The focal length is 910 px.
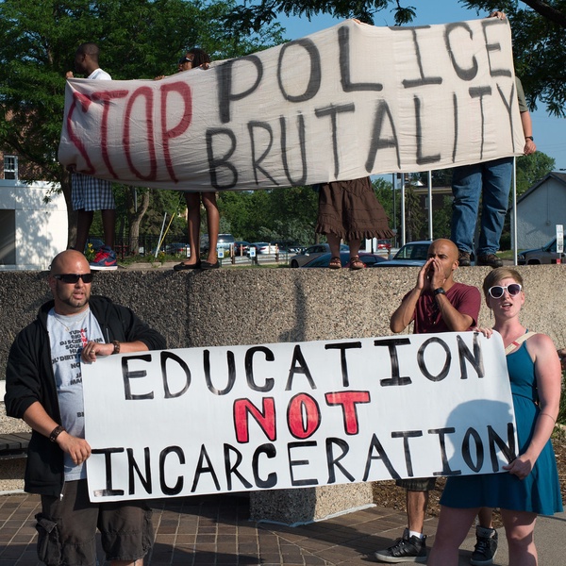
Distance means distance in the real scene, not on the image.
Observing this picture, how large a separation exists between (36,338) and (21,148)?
28.9m

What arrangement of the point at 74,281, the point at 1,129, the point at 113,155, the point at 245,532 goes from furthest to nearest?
1. the point at 1,129
2. the point at 113,155
3. the point at 245,532
4. the point at 74,281

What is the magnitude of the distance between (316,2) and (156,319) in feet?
23.4

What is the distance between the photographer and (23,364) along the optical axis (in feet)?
12.3

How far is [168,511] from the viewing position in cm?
599

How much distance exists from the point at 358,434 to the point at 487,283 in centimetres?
92

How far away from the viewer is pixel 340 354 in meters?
4.28

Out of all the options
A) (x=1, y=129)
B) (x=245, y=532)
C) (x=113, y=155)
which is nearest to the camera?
(x=245, y=532)

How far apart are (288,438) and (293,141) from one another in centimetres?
263

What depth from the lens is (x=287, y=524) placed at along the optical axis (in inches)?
222

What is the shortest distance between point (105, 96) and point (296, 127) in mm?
1438

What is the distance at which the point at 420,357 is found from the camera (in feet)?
14.0

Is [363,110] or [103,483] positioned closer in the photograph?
[103,483]

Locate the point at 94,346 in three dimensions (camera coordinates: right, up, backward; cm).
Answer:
(-78, -26, -378)

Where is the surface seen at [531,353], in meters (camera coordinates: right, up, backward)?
(1.07, -0.30, -3.95)

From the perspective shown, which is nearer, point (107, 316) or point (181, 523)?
point (107, 316)

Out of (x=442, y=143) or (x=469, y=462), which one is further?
(x=442, y=143)

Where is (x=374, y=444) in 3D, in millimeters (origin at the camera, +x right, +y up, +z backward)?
(428, -753, -4254)

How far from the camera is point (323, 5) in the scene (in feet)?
39.4

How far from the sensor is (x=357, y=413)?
4266 mm

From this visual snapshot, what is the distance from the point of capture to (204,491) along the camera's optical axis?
13.5 feet

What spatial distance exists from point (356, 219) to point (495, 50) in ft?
5.58

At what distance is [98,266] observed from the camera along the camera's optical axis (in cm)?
659
